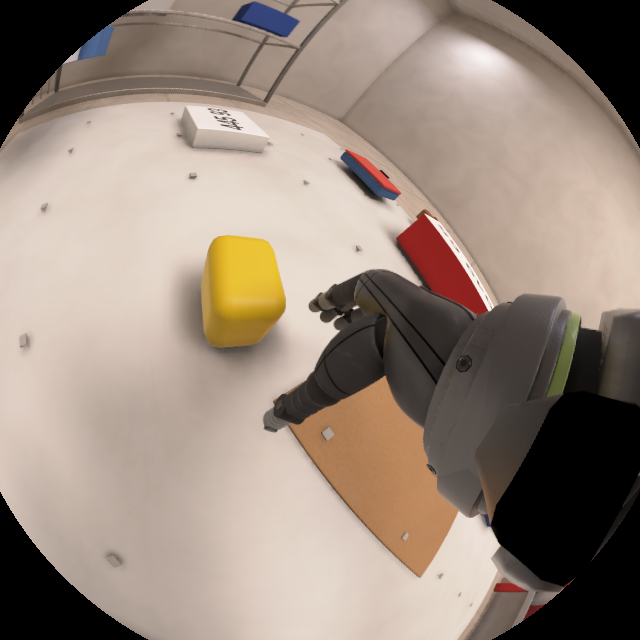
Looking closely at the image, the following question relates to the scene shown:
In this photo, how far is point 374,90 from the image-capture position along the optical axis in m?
1.564

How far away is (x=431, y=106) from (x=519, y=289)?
2111 mm

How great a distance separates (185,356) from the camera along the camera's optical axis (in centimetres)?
17.0

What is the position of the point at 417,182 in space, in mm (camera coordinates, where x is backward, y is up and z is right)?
(-1834, 1451, 1029)

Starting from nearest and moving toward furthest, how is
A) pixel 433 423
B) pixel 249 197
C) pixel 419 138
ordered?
pixel 433 423 < pixel 249 197 < pixel 419 138

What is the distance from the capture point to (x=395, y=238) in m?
0.566

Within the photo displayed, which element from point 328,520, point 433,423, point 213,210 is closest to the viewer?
point 433,423

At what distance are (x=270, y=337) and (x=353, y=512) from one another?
0.220 m

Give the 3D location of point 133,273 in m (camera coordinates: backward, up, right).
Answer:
(-0.166, 0.048, -0.194)

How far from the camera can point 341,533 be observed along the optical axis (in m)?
0.156

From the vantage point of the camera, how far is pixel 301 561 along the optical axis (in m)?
0.121

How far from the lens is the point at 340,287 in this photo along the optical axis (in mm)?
139

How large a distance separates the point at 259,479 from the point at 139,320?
0.182 metres

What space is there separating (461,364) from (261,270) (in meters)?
0.147

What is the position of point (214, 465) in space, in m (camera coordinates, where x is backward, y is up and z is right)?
(-0.140, -0.122, -0.089)

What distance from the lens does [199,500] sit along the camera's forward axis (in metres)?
0.117

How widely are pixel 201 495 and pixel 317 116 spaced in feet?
7.841

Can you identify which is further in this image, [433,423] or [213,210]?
[213,210]

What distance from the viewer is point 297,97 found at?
149.3 cm

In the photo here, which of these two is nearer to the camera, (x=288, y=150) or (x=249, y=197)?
(x=249, y=197)

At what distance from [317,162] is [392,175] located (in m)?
1.133

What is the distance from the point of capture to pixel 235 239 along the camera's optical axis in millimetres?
157

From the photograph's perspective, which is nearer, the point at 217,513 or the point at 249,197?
the point at 217,513
